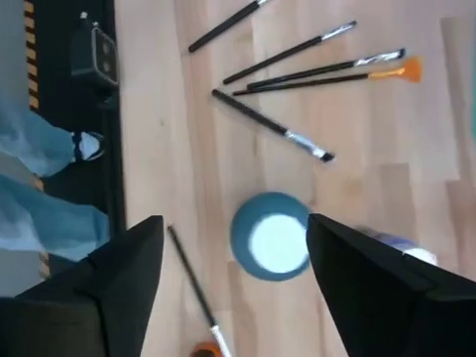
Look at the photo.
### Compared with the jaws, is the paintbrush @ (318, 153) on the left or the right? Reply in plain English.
Measured against the claw, the paintbrush @ (318, 153) lies right.

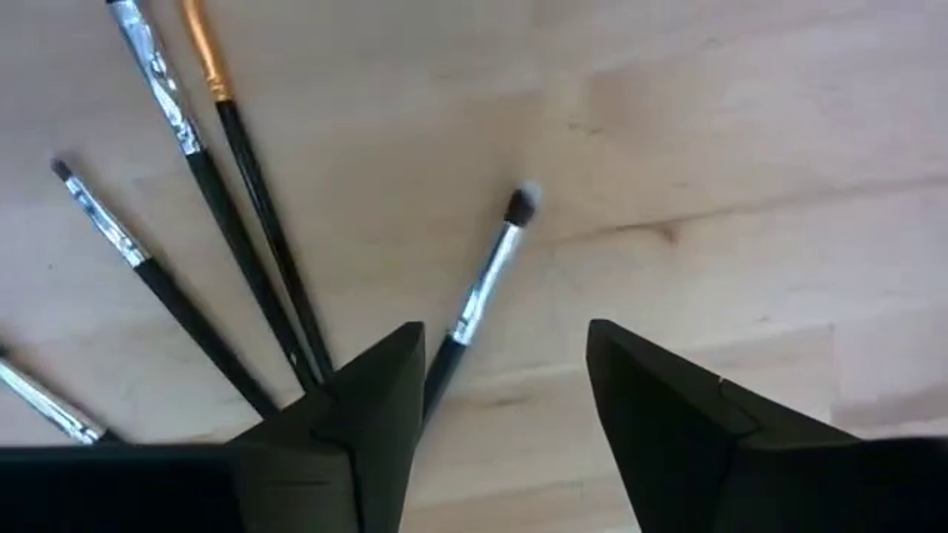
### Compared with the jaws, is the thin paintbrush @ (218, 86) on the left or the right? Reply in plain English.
Measured against the claw, the thin paintbrush @ (218, 86) lies left.

